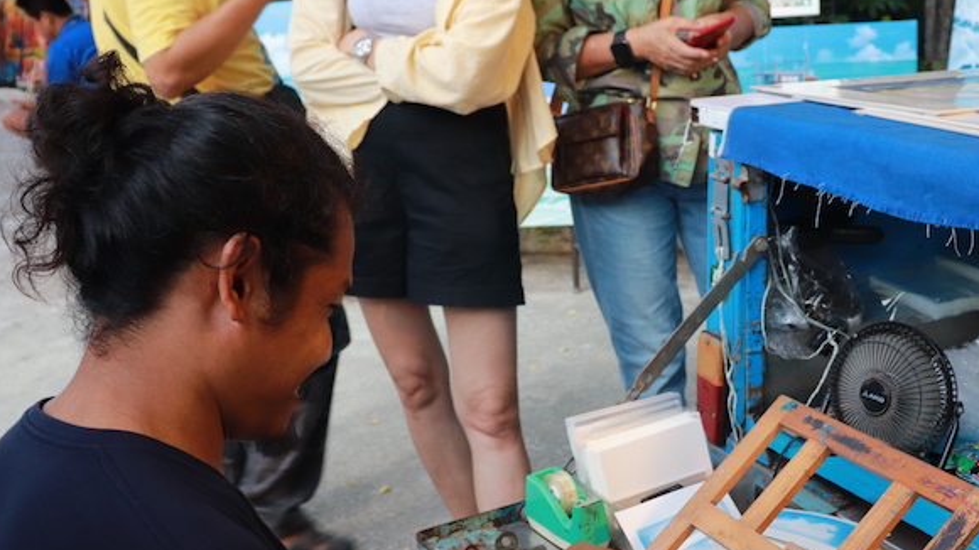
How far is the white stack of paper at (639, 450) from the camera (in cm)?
185.0
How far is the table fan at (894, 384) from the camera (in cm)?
182.9
